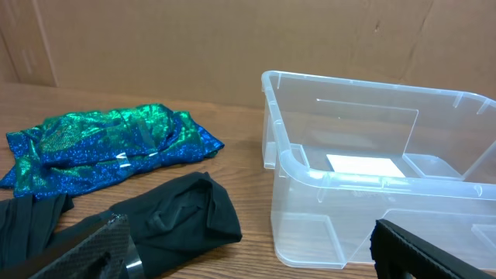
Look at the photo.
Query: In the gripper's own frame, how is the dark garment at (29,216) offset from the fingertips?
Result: In the end effector's own frame, reaching the dark garment at (29,216) takes a move of 22.4cm left, 10.9cm down and 12.3cm forward.
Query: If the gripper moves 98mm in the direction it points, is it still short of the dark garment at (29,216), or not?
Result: Yes.
